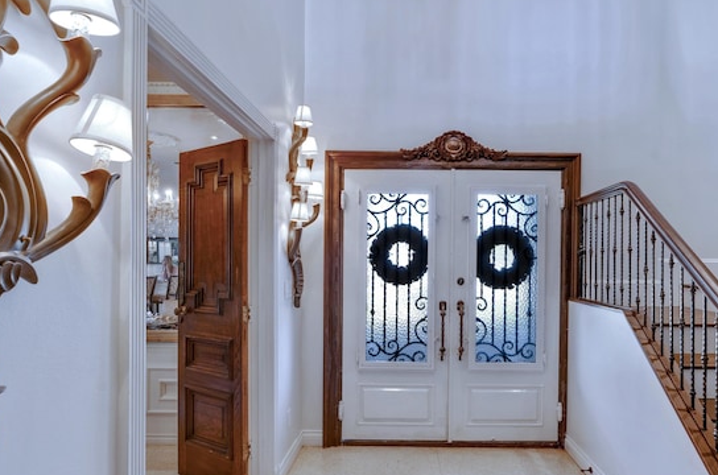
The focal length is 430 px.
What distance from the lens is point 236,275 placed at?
257 centimetres

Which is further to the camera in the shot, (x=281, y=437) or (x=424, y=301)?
(x=424, y=301)

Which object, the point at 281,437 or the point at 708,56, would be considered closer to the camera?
the point at 281,437

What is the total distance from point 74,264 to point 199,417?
6.67 feet

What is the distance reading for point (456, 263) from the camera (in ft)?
11.3

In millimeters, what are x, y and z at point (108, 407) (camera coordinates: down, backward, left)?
(477, -1173, 704)

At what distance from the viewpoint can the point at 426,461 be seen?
10.3 ft

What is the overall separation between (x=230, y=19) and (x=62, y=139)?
126 centimetres

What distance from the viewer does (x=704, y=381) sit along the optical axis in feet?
6.38

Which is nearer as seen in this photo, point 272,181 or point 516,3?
point 272,181

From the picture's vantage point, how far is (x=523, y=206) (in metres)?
3.49

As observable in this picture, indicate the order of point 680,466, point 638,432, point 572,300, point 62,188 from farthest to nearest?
point 572,300 > point 638,432 > point 680,466 > point 62,188

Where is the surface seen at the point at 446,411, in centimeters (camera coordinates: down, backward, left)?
(139, -342, -70)

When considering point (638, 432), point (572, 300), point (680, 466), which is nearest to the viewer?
point (680, 466)

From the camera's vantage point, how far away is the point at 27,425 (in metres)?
0.90

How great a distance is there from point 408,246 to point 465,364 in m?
1.05

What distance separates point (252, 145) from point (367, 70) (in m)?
1.41

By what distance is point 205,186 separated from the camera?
9.03ft

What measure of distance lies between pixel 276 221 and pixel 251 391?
1056 mm

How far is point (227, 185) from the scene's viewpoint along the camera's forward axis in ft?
8.63

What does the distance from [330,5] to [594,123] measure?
2.33 m

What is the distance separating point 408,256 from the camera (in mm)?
3461

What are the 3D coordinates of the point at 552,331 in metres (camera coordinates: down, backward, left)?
(0.75, -3.46, -1.54)
